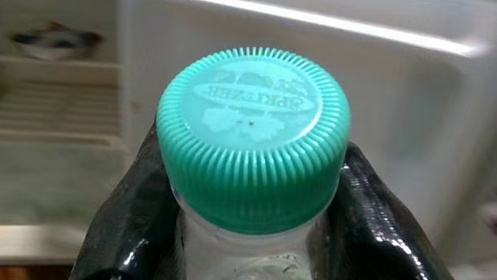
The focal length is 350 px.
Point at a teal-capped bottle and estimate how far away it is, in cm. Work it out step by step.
Location: (253, 120)
Edges: (171, 185), (336, 185)
Apparent size = 336 − 171 = 165 px
True size ≈ 3.0 cm
Distance from the camera = focal length × true size ÷ apparent size = 350 × 3.0 ÷ 165 = 6.4 cm
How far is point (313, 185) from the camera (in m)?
0.059
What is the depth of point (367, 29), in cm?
26.3
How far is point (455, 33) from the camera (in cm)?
24.0
